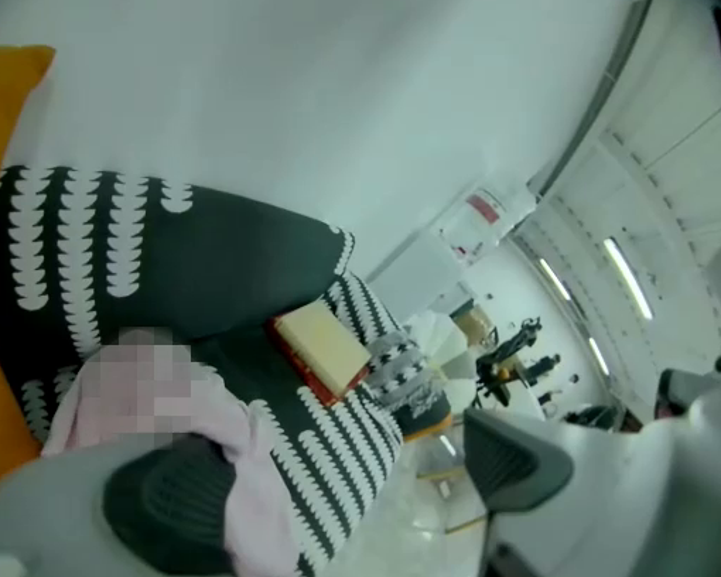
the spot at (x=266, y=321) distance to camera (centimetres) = 52
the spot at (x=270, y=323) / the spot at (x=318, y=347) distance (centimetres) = 14
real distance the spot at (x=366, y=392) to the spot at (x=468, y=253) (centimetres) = 84
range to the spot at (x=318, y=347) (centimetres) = 48
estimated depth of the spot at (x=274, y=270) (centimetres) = 48
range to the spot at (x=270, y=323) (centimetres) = 50
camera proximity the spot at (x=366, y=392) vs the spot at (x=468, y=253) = spot at (x=366, y=392)
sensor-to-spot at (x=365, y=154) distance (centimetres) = 56
